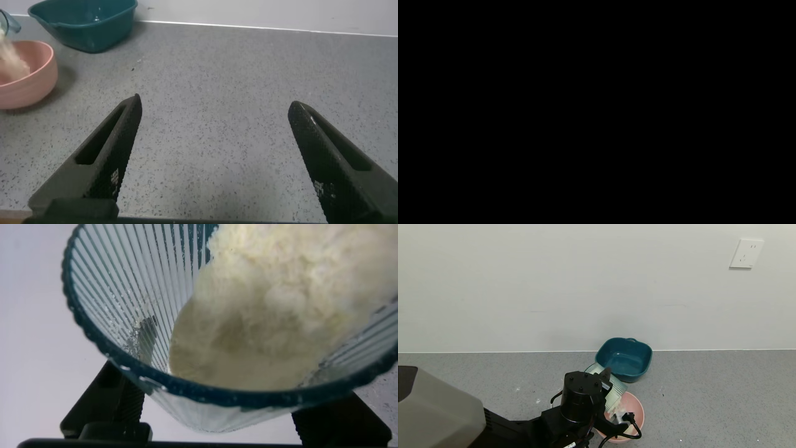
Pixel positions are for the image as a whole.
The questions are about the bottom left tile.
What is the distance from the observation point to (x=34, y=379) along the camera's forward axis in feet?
1.040

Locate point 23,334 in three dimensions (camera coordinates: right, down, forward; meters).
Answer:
(-0.266, -0.001, 0.307)

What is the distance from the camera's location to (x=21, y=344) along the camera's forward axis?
1.015ft

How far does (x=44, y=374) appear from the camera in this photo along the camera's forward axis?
316 millimetres

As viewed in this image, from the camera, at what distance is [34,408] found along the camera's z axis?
12.72 inches

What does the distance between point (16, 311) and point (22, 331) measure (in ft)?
0.101

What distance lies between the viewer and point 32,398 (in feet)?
1.053

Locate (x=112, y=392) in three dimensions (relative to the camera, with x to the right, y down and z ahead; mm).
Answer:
(-32, 22, 77)

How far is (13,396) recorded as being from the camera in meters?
0.320

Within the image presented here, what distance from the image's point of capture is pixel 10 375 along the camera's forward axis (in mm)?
316

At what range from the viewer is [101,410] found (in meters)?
0.071
